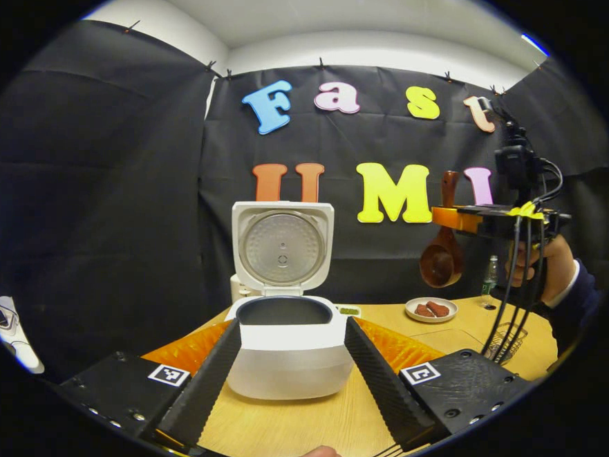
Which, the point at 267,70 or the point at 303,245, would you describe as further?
the point at 267,70

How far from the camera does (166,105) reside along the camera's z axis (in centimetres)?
68.5

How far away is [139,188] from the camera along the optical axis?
655 millimetres

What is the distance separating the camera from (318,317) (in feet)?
1.429

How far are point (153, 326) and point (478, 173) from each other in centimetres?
166.5

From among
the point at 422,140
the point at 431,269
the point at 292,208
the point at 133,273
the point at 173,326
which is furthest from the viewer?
the point at 422,140

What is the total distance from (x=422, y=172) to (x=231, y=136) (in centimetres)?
93.3

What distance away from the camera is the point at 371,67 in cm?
87.1

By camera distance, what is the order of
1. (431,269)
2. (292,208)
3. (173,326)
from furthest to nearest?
(173,326) > (292,208) > (431,269)

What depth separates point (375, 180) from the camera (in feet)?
3.010

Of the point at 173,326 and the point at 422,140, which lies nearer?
the point at 173,326

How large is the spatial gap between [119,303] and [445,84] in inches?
78.56

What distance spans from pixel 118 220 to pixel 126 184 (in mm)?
157

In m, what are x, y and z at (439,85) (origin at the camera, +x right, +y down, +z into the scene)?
(0.790, -0.929, 0.818)

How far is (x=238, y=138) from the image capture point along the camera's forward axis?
3.172 ft

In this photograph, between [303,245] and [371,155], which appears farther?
[371,155]

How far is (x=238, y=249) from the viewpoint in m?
0.487

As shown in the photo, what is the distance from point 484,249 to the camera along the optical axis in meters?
0.797

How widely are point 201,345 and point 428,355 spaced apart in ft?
0.407

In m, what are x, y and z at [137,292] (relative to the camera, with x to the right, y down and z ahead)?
(-0.641, 0.285, 0.633)

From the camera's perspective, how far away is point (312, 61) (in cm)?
92.4

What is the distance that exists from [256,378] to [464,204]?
1070 millimetres

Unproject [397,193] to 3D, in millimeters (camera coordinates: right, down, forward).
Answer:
(411, -172, 904)
